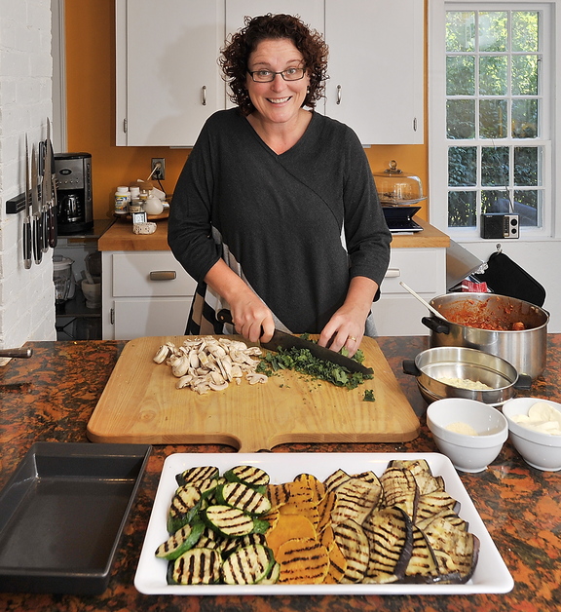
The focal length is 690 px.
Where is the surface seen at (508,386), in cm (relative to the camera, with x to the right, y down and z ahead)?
(43, 15, 131)

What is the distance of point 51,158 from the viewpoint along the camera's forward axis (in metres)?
2.03

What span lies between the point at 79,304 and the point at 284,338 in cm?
195

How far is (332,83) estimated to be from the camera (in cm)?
331

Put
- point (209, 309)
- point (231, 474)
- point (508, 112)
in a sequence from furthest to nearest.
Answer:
point (508, 112)
point (209, 309)
point (231, 474)

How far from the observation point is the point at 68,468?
1.13 metres

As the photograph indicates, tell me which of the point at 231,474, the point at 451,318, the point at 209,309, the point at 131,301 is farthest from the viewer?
the point at 131,301

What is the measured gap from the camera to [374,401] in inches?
55.5

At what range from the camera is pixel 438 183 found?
375 centimetres

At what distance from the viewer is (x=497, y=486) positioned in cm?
112

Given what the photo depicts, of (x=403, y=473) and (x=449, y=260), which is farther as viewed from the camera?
(x=449, y=260)

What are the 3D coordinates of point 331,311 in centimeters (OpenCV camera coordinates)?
(15, 2, 203)

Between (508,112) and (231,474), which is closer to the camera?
(231,474)

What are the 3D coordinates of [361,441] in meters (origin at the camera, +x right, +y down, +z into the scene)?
(0.15, 0.25, 1.30)

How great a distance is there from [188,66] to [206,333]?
169 centimetres

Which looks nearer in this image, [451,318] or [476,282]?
[451,318]

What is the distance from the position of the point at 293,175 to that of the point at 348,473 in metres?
1.07

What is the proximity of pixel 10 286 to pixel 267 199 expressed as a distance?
0.73 m

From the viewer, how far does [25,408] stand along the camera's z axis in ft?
4.59

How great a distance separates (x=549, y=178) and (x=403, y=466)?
3173 millimetres

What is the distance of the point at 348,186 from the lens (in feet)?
6.50

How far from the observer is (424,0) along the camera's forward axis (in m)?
3.60

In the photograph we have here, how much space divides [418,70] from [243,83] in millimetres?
1644
